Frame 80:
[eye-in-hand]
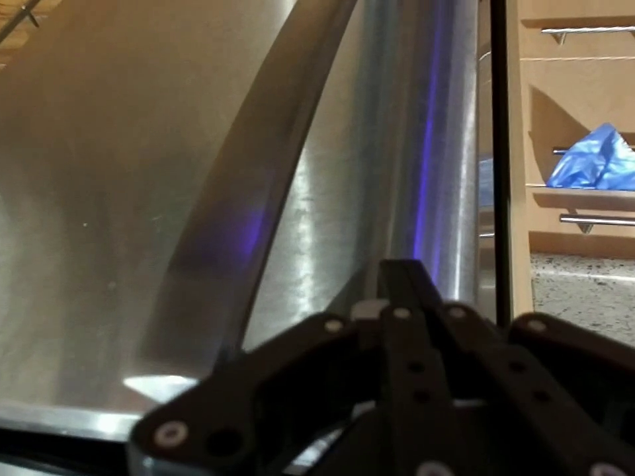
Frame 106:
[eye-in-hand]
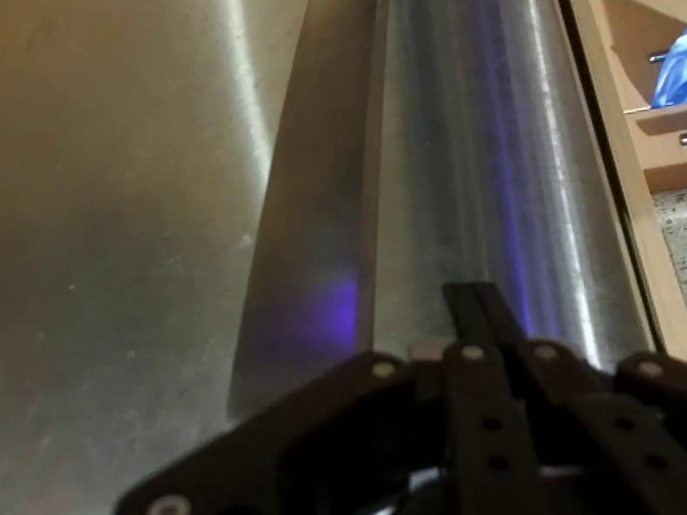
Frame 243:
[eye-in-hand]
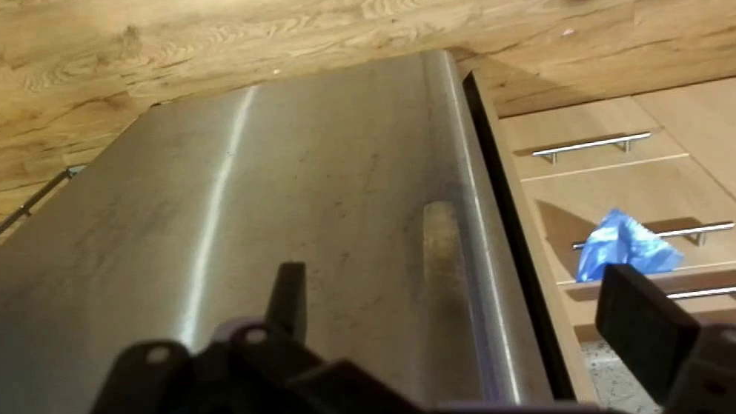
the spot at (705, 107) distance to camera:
1.153 metres
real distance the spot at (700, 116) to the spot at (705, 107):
0.049 metres
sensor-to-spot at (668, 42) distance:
1.271 metres
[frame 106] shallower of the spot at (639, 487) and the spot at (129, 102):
the spot at (639, 487)
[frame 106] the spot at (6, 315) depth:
0.492 metres
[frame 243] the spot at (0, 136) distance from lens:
1.480 metres
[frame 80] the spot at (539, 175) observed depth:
0.721 metres
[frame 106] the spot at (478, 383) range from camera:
0.114 metres
